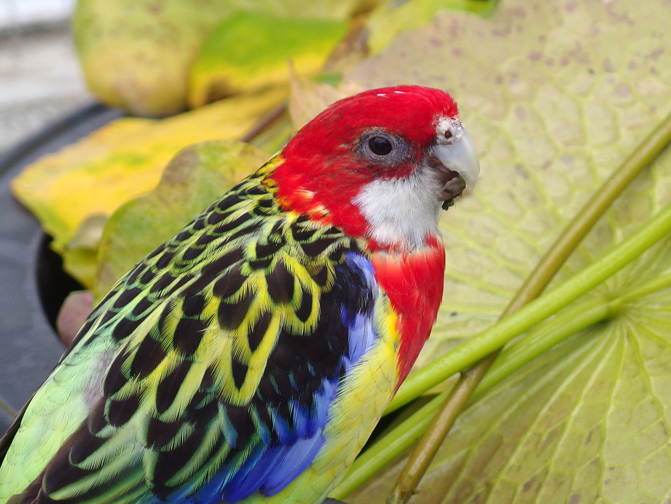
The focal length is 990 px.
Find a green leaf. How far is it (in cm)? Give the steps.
Position in the image: (172, 203)
Edges: (95, 290), (243, 143)
Size in the image = sqrt((243 - 95)**2 + (290 - 143)**2) = 209 px
Physical size ~ 4.7 cm
Depth = focal length * physical size / size in the image = 990 * 4.7 / 209 = 22.3 cm
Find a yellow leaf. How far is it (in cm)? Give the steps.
Position in the image: (125, 164)
Edges: (32, 210), (284, 87)
Size in the image = sqrt((284 - 32)**2 + (210 - 87)**2) = 280 px
Physical size ~ 8.0 cm
Depth = focal length * physical size / size in the image = 990 * 8.0 / 280 = 28.3 cm
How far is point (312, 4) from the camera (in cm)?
34.7
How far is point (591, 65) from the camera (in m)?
0.241
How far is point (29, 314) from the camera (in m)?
0.237
